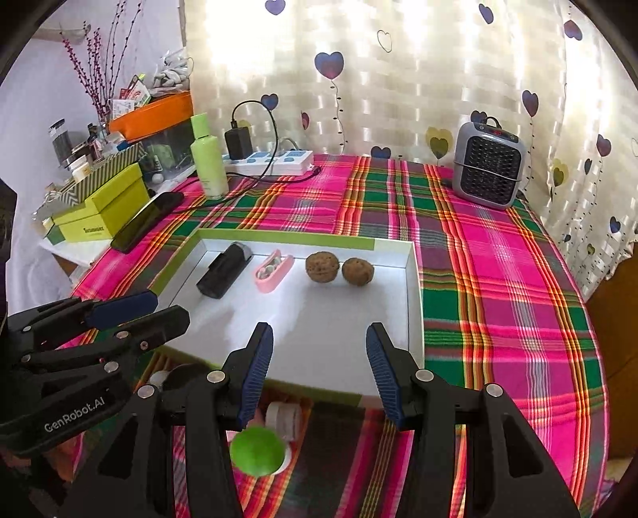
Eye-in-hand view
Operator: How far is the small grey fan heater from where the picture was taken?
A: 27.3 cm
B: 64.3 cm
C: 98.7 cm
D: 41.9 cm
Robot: A
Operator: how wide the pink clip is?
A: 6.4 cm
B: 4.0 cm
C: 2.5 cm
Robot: C
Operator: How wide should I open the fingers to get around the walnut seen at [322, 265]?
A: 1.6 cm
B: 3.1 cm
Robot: B
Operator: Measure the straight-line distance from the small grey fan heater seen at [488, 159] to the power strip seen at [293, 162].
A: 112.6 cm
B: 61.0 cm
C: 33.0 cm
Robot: C
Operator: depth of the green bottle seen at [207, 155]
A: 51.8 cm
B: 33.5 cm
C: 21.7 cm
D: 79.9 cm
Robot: B
